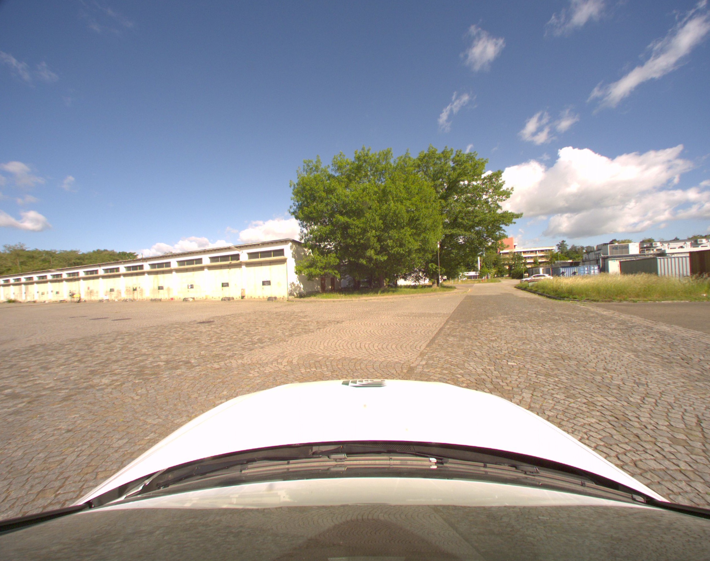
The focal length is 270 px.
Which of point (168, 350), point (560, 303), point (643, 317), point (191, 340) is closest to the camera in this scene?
point (168, 350)

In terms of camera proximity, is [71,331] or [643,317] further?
[71,331]

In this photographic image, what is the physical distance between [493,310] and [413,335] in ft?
20.4

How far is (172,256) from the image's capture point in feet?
108

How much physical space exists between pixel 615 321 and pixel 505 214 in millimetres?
22410

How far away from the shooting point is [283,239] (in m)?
25.2

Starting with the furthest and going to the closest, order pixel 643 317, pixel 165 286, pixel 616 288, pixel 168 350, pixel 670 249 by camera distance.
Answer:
1. pixel 670 249
2. pixel 165 286
3. pixel 616 288
4. pixel 643 317
5. pixel 168 350

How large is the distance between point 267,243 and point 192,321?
1524 centimetres

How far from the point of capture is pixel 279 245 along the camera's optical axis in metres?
25.8

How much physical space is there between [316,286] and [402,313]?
18471 millimetres

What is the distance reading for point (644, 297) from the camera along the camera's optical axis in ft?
44.4

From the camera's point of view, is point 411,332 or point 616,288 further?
point 616,288

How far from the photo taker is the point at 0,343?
8557 millimetres

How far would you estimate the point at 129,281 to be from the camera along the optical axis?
3718 centimetres

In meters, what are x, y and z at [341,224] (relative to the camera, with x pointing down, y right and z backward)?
(-4.74, -1.64, -23.60)

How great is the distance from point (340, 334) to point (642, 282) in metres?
17.4

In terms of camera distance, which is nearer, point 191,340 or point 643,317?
point 191,340

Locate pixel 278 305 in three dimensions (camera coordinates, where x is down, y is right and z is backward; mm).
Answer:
(1941, -6132, -20013)

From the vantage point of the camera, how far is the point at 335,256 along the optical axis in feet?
73.4

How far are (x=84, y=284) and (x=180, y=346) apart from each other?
53.4 m

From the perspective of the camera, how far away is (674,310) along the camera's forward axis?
31.6 ft

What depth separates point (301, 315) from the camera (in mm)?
12726

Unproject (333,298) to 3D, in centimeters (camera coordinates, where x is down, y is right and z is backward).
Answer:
(169, -234, -2321)
